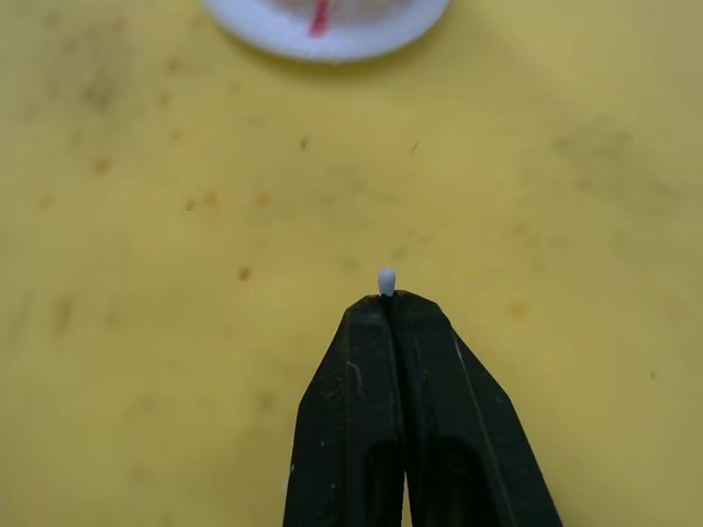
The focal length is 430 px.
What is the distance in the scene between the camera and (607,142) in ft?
0.638

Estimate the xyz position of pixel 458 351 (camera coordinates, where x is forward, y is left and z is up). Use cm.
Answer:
(7.3, -1.8, -1.5)

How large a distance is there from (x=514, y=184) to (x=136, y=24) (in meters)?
0.181

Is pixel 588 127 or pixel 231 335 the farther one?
pixel 588 127

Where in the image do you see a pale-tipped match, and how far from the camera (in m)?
[387, 280], 0.114 m

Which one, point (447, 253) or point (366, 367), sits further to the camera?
point (447, 253)

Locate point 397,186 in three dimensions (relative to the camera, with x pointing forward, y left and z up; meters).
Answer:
(0.175, -0.018, 0.031)

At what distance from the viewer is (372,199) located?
0.563ft

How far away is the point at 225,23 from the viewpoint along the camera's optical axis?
7.14 inches

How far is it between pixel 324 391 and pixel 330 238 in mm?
100

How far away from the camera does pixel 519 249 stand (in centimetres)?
17.1

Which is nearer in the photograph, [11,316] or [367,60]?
[11,316]

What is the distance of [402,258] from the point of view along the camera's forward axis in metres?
0.164

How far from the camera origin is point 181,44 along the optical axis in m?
0.188

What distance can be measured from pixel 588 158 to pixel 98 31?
8.82 inches

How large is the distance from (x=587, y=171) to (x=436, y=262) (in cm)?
8.5

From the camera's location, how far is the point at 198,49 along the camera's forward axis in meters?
0.188

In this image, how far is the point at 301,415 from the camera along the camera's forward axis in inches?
2.57
